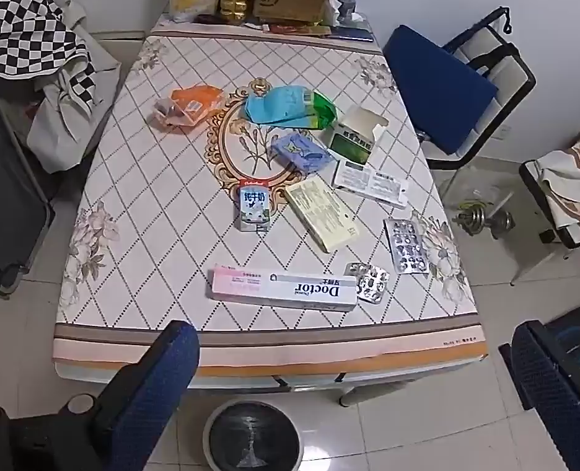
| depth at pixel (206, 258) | 56.7cm |
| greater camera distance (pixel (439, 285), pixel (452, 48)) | pixel (452, 48) |
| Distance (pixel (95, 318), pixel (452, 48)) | 145.8cm |
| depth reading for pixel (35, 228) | 118.8cm |
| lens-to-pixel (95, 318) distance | 47.5cm |
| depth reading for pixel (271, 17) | 100.3cm |
